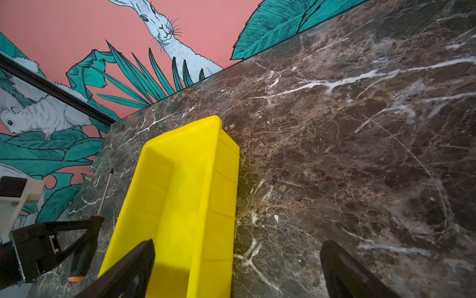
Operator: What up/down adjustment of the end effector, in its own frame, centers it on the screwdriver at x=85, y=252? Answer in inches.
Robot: Move the gripper 6.9 in down.
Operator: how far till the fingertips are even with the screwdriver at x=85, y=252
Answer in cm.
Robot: About 11.9 cm, forward only.
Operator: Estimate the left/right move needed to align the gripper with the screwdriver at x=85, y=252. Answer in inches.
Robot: From here, 9.8 in left.
